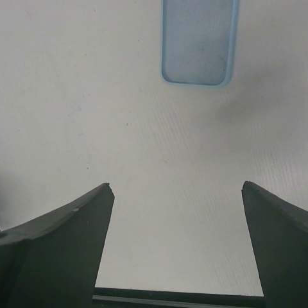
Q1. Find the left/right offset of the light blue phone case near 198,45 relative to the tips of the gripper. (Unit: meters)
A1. My estimate is 0.020 m right.

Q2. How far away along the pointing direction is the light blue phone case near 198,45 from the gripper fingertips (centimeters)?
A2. 16.7 cm in the pointing direction.

